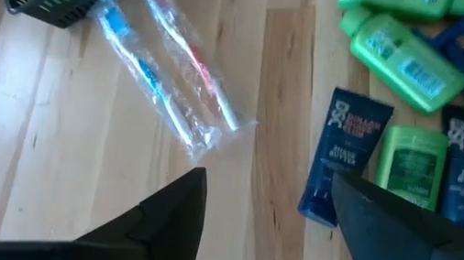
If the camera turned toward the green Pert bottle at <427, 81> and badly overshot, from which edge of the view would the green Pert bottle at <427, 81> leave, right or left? Left.
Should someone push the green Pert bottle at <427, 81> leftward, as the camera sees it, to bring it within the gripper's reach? Yes.
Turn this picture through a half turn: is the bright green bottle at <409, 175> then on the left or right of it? Left.
